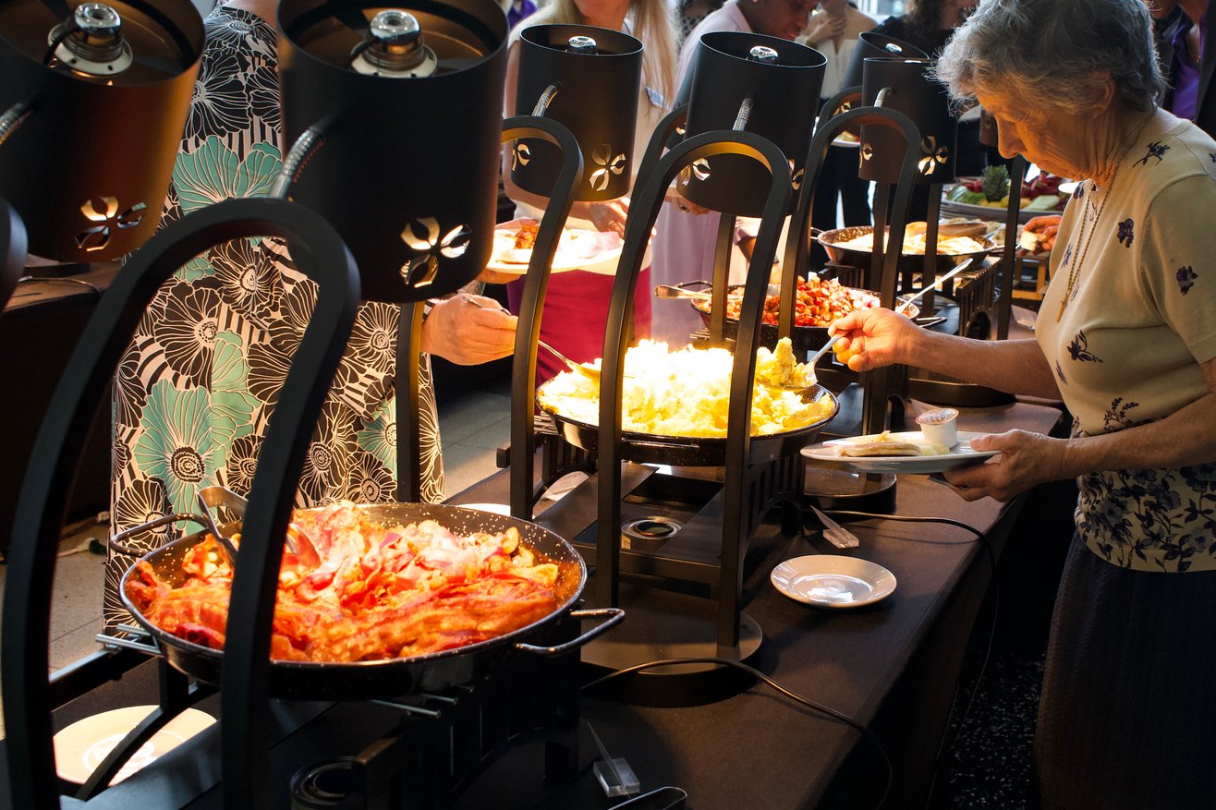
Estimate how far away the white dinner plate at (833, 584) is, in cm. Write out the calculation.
Opposite edges: (771, 580), (896, 580)
Physical size ≈ 17.4 cm
Size in pixels = 896 - 771 = 125 px
Focal length ≈ 1280 px
Distance from the camera = focal length · physical size / size in pixels = 1280 · 17.4 / 125 = 178.2 cm
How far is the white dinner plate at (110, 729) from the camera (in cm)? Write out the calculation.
Opposite edges: (55, 761), (216, 720)
Physical size ≈ 16.1 cm
Size in pixels = √((216 - 55)² + (761 - 720)²) = 166 px
Distance from the camera = focal length · physical size / size in pixels = 1280 · 16.1 / 166 = 124.1 cm
